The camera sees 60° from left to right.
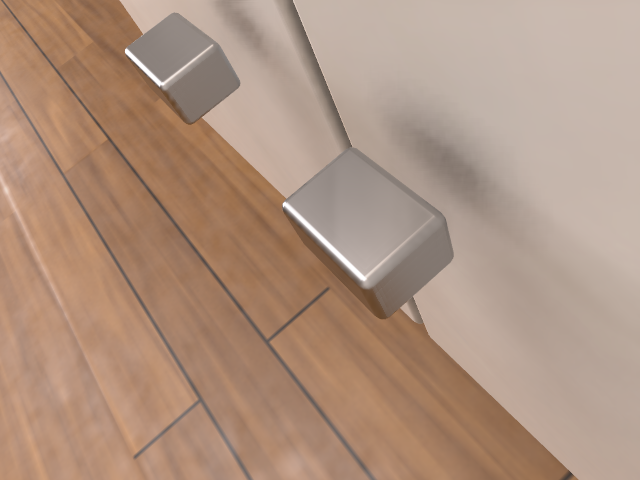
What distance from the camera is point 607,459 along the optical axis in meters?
0.42

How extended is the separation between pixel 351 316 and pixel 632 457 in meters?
0.49

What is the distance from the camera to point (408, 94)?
10.32 inches

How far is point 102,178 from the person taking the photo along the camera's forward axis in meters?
1.20

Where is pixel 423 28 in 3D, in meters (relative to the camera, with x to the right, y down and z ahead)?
(0.040, -0.081, 0.212)

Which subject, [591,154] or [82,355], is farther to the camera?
[82,355]

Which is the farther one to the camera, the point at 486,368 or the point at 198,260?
the point at 198,260

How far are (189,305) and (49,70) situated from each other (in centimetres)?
96.2

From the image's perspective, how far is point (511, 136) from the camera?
21.4 cm

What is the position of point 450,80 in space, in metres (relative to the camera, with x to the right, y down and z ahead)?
(0.053, -0.064, 0.222)

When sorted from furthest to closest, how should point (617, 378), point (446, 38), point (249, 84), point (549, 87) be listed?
1. point (249, 84)
2. point (617, 378)
3. point (446, 38)
4. point (549, 87)

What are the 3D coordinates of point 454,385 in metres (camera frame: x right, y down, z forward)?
(0.179, 0.194, 0.734)

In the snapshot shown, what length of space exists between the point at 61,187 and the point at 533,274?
1166 millimetres

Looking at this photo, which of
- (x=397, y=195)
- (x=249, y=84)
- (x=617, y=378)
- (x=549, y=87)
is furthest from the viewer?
(x=249, y=84)

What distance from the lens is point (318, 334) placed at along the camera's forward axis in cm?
83.6

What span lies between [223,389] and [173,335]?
0.473 ft

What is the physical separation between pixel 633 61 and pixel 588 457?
1.378 feet

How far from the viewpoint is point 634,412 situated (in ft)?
1.02

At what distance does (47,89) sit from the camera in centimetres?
146.2

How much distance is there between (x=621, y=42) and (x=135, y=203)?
1.08m

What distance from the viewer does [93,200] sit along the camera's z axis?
3.825 feet

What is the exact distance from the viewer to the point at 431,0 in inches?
7.68
